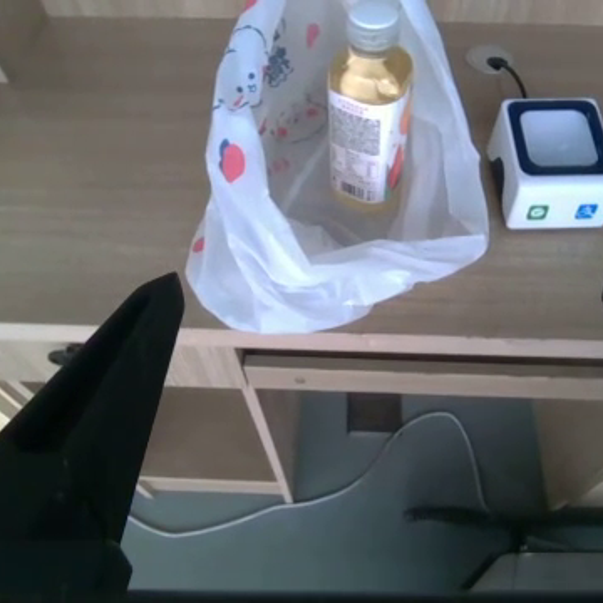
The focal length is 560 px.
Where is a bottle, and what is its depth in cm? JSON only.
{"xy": [371, 69], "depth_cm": 42.2}
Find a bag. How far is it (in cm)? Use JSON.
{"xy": [297, 262], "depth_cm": 36.9}
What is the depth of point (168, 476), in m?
0.997
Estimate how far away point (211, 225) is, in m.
0.455
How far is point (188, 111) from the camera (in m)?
0.623
